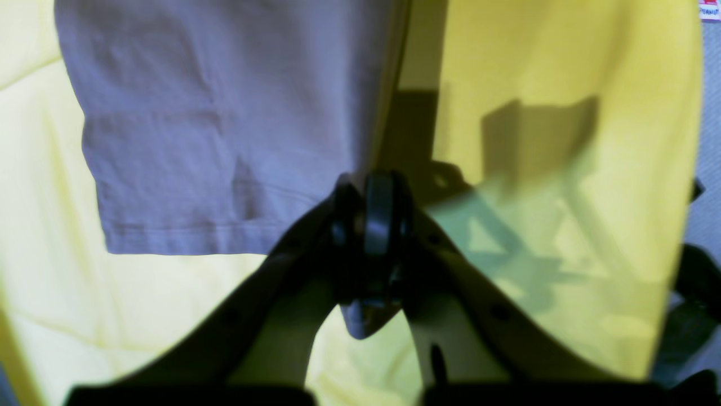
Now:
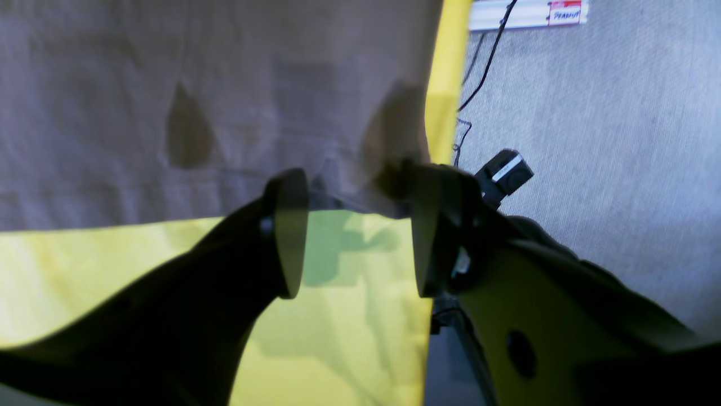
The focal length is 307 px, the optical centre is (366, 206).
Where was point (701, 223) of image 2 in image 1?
out of view
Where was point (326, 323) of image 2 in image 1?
hidden
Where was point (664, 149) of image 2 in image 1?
out of view
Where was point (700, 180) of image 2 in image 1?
out of view
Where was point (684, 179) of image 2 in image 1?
out of view
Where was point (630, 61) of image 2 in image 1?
out of view
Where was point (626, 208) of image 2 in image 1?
out of view
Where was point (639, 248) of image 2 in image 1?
out of view
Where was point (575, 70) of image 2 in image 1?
out of view
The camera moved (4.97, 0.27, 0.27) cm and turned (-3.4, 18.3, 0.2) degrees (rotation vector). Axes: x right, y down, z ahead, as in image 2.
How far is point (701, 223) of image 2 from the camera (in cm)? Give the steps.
Match in image 1: out of view, so can't triangulate
Depth by eye ≈ 97.9 cm
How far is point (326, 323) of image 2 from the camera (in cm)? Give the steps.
Match in image 1: hidden, so can't triangulate
Depth by eye ≈ 18.9 cm
